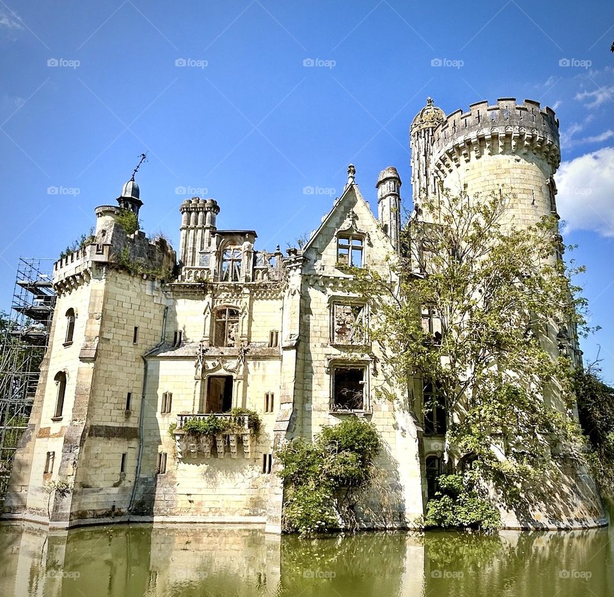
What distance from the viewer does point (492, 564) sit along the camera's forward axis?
663 inches

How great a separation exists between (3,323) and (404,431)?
3236 cm

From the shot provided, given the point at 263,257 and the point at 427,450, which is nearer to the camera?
the point at 427,450

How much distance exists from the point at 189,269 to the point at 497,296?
16332mm

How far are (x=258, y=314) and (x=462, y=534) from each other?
14.4 metres

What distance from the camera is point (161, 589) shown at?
46.1ft

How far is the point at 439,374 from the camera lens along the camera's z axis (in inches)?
918

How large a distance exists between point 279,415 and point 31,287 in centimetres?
1837

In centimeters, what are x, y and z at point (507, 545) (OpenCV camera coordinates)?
(747, 921, 1955)

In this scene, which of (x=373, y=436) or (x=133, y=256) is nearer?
(x=373, y=436)

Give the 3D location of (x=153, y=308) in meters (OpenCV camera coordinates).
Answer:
(-8.19, 0.53, 28.05)

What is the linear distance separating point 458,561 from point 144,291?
19.5 metres

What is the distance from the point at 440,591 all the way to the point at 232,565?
257 inches

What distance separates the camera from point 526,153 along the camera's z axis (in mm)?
27547

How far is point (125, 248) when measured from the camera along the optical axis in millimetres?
27484

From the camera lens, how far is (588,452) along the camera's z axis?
24047mm

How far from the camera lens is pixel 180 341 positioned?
91.9 feet

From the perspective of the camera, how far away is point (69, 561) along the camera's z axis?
17156mm

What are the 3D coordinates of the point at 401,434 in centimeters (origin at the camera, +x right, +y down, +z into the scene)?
(428, 615, 2362)

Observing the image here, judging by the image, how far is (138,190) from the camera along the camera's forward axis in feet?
108
